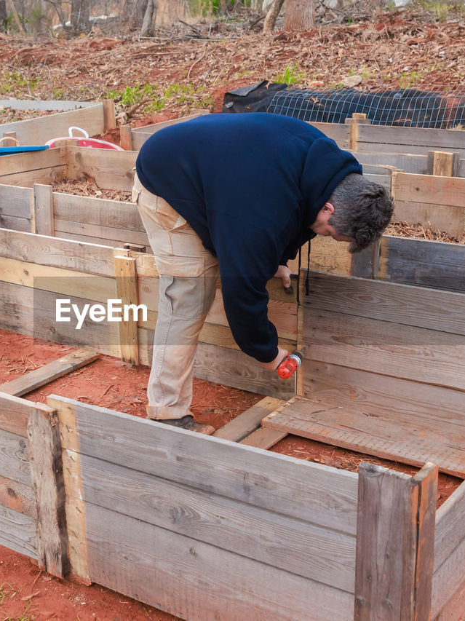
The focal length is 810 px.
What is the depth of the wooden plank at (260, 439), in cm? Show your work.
Edges: (239, 442), (287, 433)
True size ≈ 26.8 cm
Apparent size = √((287 - 239)² + (442 - 433)²) = 49 px
Depth = focal length · true size / apparent size = 810 · 26.8 / 49 = 443.0 cm
